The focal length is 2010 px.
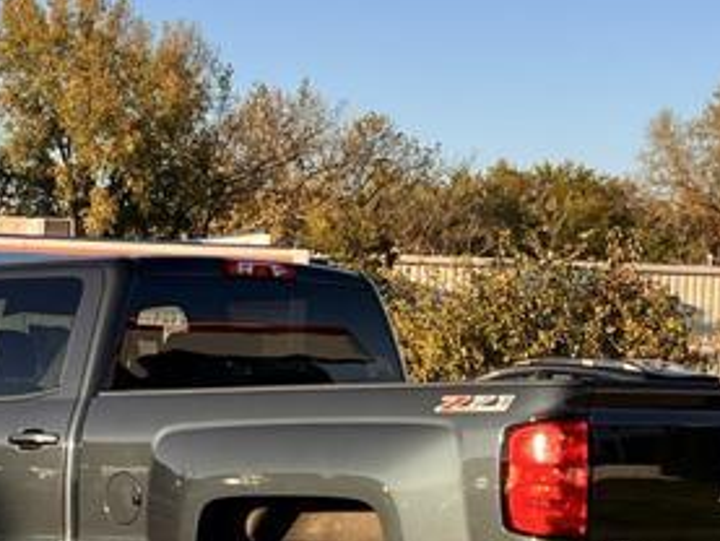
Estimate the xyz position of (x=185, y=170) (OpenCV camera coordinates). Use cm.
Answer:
(-558, -321, 6451)

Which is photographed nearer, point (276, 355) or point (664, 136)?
point (276, 355)

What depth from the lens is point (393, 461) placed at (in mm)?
6849

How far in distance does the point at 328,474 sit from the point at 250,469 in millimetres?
320

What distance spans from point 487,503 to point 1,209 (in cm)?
7196

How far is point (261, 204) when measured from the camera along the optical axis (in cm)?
6613

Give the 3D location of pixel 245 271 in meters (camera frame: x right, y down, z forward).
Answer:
(-0.48, 0.01, 8.42)

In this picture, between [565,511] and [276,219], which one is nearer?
[565,511]

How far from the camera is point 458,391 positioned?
674 cm

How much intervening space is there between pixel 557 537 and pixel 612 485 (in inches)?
10.4

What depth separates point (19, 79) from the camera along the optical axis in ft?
211

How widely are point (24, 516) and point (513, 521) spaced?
2204 mm

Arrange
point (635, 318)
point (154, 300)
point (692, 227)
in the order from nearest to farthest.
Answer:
point (154, 300)
point (635, 318)
point (692, 227)

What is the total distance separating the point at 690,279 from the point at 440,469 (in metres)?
39.6

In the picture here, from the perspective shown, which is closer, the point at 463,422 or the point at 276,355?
the point at 463,422

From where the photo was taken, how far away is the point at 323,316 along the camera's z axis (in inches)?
340

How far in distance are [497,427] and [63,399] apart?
6.60 feet

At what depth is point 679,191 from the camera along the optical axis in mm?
74679

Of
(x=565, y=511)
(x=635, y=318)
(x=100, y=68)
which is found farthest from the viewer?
(x=100, y=68)

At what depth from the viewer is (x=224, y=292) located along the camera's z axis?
27.3 ft

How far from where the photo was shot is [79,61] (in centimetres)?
6326

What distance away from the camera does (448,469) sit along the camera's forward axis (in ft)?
22.0

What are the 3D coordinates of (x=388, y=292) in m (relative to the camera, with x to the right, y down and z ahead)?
(0.43, 0.34, 30.56)
